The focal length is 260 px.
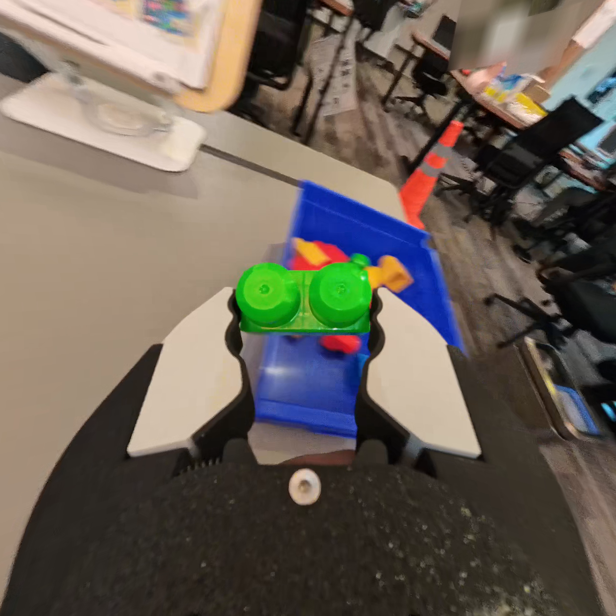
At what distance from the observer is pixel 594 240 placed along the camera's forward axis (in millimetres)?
2467

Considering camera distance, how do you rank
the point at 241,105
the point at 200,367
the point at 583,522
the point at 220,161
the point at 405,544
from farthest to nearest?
the point at 241,105 → the point at 583,522 → the point at 220,161 → the point at 200,367 → the point at 405,544

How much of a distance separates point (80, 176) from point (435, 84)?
4671 millimetres

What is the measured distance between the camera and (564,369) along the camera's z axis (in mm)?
1166

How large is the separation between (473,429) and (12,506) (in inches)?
11.46

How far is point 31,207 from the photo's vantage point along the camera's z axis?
0.957 feet

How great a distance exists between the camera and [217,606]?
0.04 m

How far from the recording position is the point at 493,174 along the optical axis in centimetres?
238.9

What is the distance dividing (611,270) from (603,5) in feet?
14.77

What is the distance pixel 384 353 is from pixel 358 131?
3353 millimetres

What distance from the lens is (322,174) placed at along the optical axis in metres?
0.58

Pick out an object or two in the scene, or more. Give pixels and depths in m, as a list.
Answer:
- orange traffic cone [429,173]: 1.631 m

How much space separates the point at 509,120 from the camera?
1.98 m

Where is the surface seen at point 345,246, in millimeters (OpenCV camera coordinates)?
(62, -100, 424)

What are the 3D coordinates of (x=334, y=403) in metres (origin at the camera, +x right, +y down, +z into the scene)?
(0.032, 0.113, 0.307)

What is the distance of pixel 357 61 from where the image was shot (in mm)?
4561

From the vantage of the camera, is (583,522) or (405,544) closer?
(405,544)

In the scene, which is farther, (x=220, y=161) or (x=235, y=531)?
(x=220, y=161)
